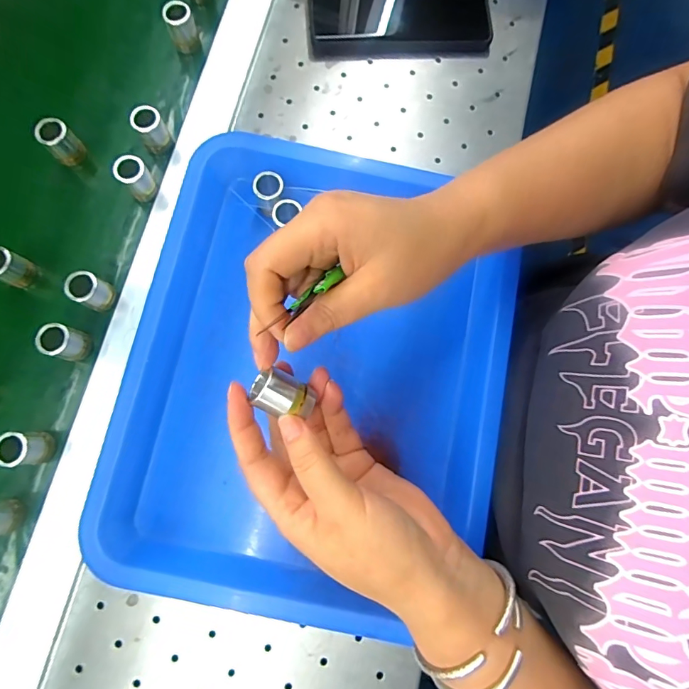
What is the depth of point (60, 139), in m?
0.334
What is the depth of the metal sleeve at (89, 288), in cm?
31.6
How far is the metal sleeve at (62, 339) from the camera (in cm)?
30.7
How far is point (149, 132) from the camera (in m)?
0.337
